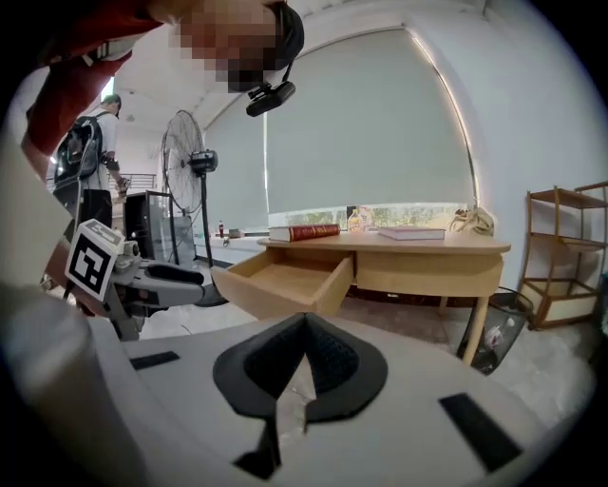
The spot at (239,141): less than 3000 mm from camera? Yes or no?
Yes
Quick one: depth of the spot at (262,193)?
1487 mm
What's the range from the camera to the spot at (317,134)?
1074 mm
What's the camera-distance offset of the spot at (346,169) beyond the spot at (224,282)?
633 mm
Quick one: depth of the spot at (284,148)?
1257 mm
